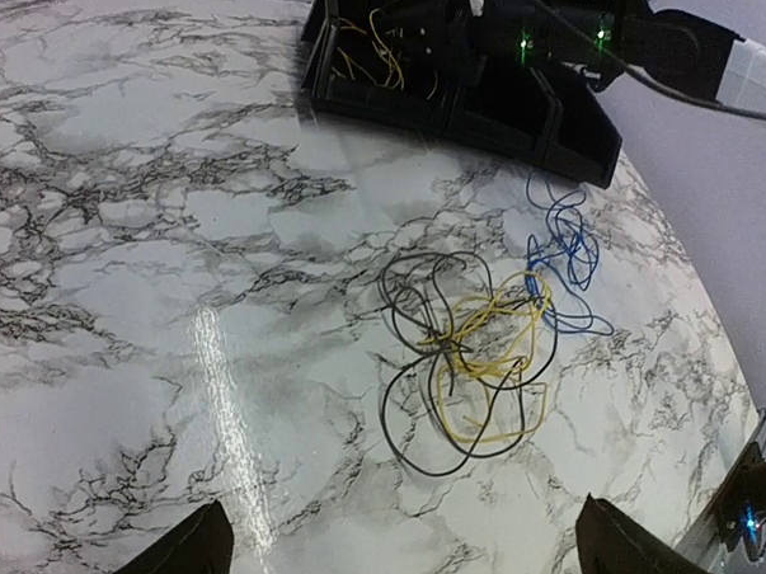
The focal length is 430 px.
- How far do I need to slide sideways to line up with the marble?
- left by 13.0cm
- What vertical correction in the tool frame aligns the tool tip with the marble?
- up by 3.0cm
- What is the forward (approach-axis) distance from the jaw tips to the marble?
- 17.7cm
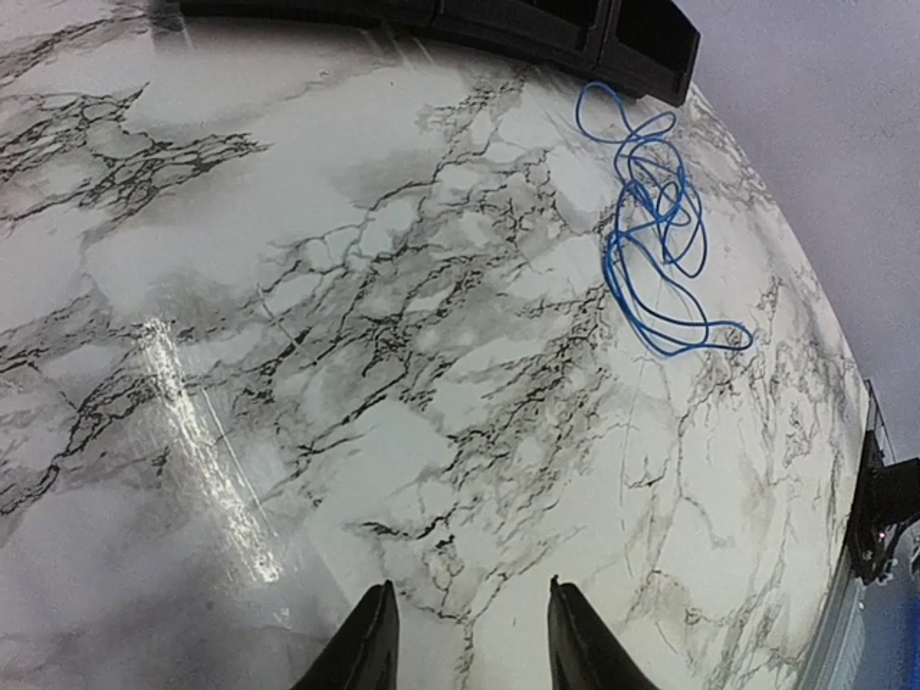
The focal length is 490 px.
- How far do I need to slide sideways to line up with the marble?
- left by 4.5cm
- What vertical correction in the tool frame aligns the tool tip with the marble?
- up by 2.8cm
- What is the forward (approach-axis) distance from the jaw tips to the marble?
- 6.5cm
